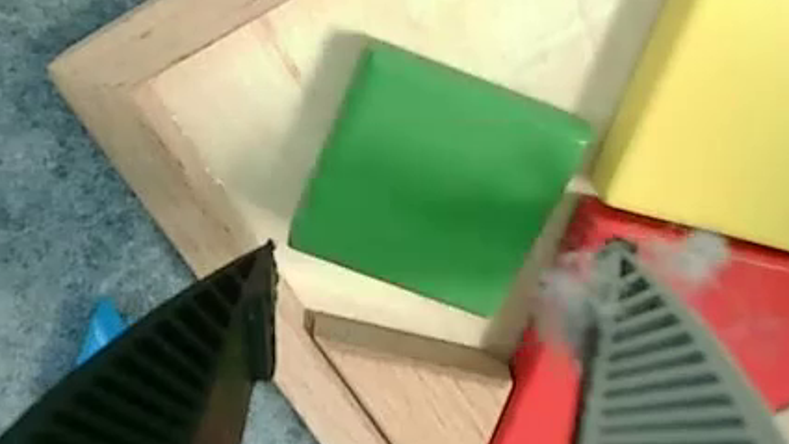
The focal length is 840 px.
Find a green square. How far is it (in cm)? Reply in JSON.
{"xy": [442, 171], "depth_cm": 12.6}
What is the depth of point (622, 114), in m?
0.126
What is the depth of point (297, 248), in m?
0.133
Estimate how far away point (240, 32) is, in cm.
12.7
